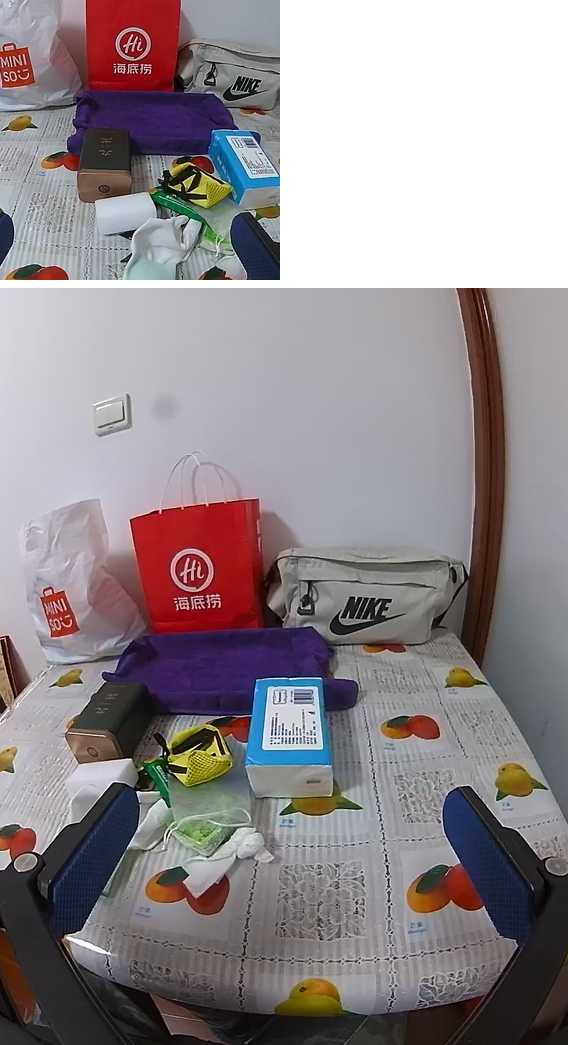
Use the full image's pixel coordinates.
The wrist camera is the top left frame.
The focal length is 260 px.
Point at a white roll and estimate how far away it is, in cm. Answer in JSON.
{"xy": [125, 212], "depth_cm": 33.7}
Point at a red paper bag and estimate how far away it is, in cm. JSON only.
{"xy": [131, 41], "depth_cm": 59.5}
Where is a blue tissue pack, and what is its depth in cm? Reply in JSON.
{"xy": [248, 163], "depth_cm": 39.7}
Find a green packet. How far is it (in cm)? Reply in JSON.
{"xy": [170, 200], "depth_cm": 37.8}
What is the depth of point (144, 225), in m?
0.288
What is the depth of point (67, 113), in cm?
61.8
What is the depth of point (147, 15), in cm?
55.9
